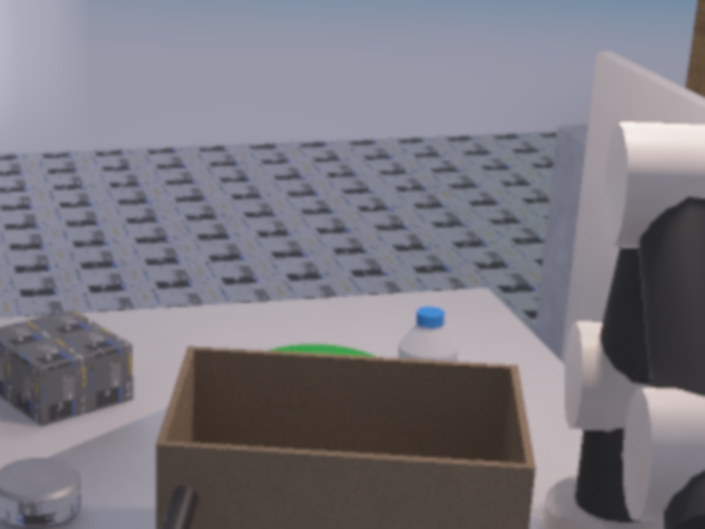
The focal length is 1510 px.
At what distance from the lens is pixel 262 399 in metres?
1.38

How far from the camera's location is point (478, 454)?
139.4 cm

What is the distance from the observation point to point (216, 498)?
120.0 centimetres

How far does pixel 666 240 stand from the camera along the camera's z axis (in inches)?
46.04

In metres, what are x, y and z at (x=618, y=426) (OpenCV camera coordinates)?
(0.235, 0.144, 1.349)

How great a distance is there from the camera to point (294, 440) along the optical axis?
1395mm

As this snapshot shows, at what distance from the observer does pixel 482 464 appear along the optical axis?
1183 millimetres

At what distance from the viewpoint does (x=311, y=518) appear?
1.20 metres

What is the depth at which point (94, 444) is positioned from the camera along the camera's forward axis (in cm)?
154.4

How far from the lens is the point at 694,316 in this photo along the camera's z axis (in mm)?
1132
